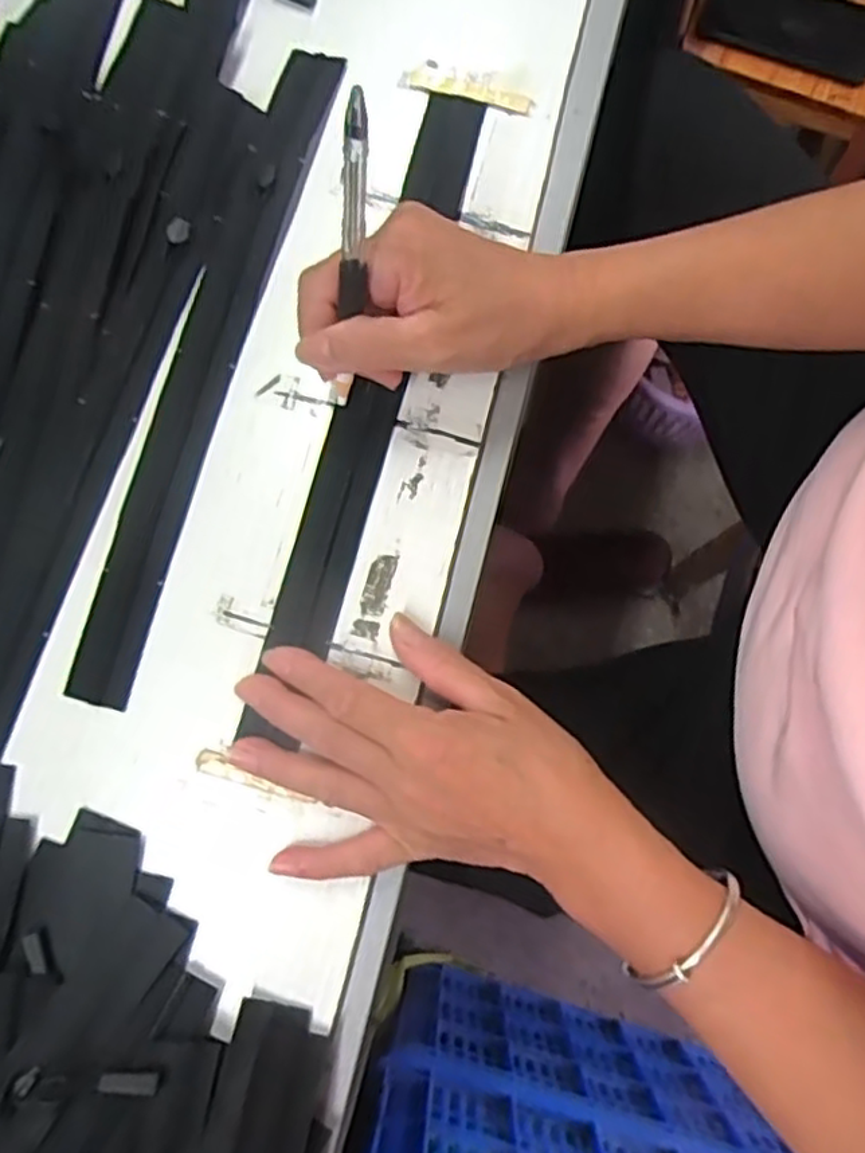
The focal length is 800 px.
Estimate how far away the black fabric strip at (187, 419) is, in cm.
40.6
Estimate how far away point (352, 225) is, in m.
0.327
